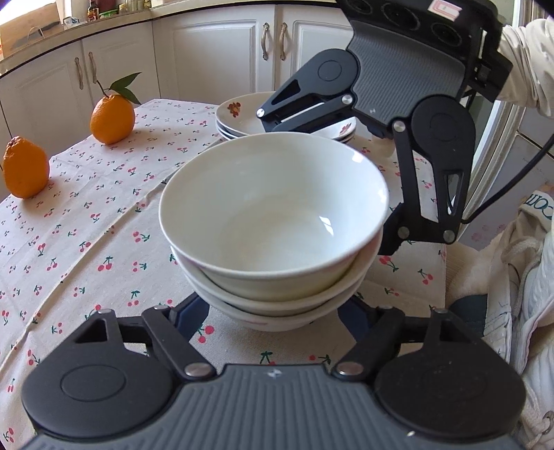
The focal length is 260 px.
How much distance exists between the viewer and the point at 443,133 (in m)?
0.117

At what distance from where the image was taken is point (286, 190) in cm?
16.0

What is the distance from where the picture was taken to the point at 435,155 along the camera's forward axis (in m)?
0.121

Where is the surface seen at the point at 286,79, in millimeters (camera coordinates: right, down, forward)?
(41, -550, 810)

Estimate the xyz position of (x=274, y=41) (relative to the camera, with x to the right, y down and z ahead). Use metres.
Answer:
(0.000, -0.654, 0.706)

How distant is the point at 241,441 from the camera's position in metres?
0.036

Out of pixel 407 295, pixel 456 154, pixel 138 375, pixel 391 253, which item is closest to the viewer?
pixel 138 375

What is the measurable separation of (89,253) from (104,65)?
1.028 meters

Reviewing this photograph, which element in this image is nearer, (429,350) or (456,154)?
(429,350)

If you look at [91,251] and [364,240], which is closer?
[364,240]

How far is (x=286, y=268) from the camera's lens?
136 millimetres

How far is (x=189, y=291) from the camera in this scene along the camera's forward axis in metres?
0.179

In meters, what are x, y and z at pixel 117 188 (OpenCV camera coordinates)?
(-0.186, -0.052, 0.262)

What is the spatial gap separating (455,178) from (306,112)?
106mm

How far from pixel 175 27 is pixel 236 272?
3.964 ft

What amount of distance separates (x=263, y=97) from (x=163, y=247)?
28.5 cm

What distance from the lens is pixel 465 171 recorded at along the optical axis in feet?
0.368

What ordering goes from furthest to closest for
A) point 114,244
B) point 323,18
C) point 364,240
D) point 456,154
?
point 323,18, point 114,244, point 456,154, point 364,240

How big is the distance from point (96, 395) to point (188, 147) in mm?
338

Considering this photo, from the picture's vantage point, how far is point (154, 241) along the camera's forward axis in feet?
0.691

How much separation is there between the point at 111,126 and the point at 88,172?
0.293 feet

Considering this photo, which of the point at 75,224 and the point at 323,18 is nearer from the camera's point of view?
the point at 75,224

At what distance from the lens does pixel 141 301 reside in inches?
6.70
